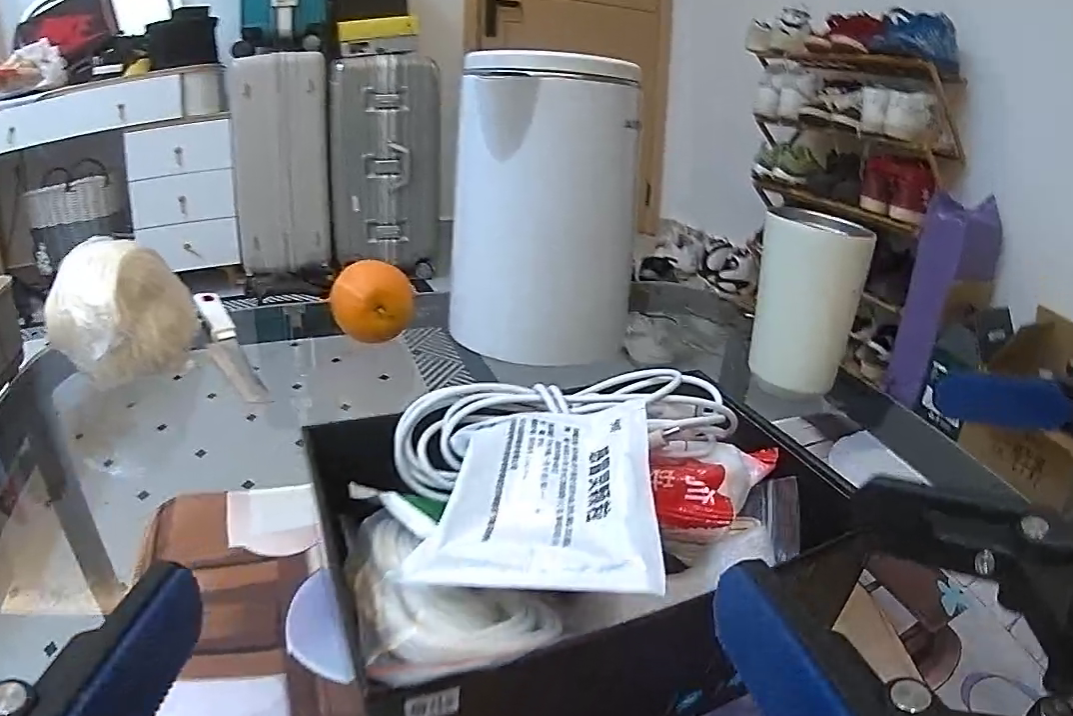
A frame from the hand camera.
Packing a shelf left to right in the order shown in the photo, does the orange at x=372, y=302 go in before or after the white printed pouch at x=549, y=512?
Before
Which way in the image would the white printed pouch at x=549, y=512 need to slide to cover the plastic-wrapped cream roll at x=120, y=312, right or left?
Left
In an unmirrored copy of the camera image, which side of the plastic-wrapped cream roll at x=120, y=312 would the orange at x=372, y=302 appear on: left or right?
Right
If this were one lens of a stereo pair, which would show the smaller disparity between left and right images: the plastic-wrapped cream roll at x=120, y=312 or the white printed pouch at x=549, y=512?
The plastic-wrapped cream roll
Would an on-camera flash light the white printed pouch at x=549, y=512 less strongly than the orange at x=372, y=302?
No
